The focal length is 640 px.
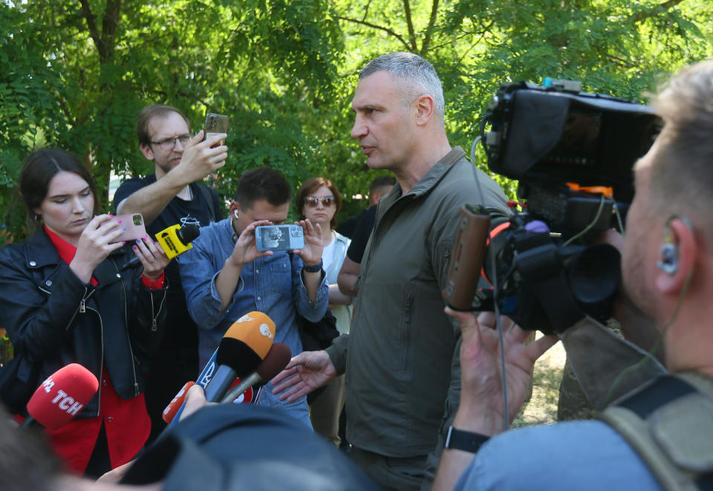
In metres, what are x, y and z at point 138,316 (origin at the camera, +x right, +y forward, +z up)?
(-1.09, 3.20, -0.35)

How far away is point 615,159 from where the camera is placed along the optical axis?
1.63 metres

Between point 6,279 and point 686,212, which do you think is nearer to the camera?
point 686,212

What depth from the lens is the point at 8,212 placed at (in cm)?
416

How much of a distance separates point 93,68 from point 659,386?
5932mm

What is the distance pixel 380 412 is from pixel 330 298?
207 centimetres

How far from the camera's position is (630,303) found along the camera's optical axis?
1.39 m

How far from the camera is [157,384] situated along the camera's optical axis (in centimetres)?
385

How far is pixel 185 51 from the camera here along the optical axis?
19.7 ft

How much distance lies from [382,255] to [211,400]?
0.95 metres

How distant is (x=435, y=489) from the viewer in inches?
62.9

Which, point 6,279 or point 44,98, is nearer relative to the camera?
point 6,279

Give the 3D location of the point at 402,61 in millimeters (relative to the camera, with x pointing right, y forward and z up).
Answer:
(203, 2848, 817)

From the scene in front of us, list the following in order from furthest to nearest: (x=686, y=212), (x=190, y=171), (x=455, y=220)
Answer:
(x=190, y=171)
(x=455, y=220)
(x=686, y=212)

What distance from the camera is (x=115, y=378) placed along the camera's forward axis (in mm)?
3094

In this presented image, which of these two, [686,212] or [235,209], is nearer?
[686,212]

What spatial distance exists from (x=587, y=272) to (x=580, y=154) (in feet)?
1.28

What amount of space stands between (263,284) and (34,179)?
128cm

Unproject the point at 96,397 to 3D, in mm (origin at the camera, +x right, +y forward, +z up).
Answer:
(-1227, 3023, -717)

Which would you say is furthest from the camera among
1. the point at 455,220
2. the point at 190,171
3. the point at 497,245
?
the point at 190,171

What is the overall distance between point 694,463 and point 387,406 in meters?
1.60

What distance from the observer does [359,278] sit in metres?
2.75

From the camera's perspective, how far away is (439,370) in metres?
2.35
